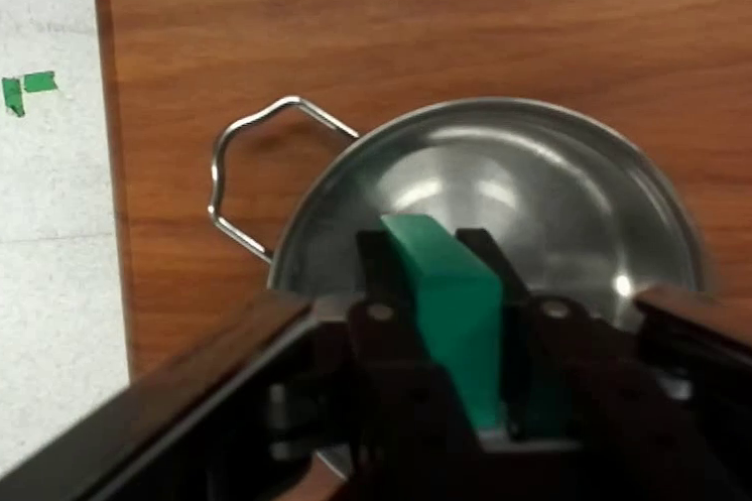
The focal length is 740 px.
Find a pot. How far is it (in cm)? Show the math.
Location: (553, 183)
Opposite edges: (212, 180), (689, 219)
Size in the image = √((689 − 212)² + (219 − 180)²) = 479 px
Actual size ≈ 11.6 cm
Distance = focal length × actual size / size in the image = 740 × 11.6 / 479 = 17.9 cm
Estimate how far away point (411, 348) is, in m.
0.115
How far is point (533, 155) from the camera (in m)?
0.175
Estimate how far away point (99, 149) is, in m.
0.983
